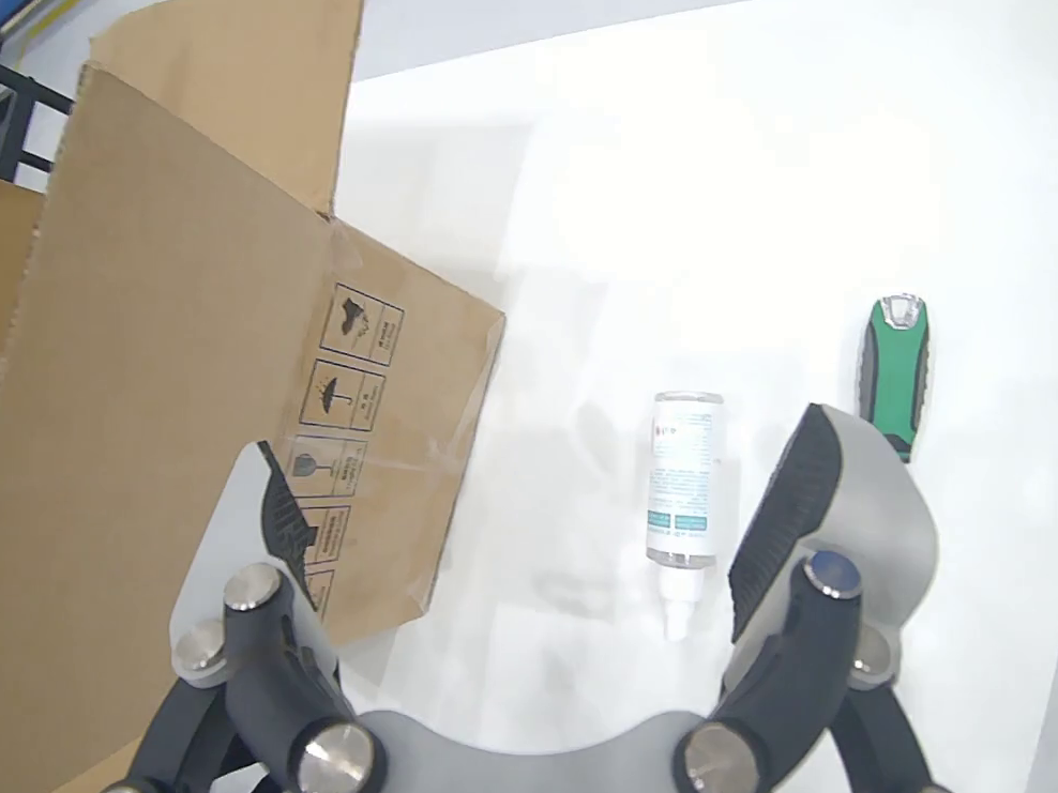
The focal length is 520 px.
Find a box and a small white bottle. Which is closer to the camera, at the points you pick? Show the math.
Box: pixel (196, 313), depth ~ 17.8 cm
Small white bottle: pixel (685, 423), depth ~ 30.6 cm
Comparison: 17.8 < 30.6
Answer: box
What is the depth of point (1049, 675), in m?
0.230
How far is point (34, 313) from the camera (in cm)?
13.0
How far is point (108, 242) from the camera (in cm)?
14.3
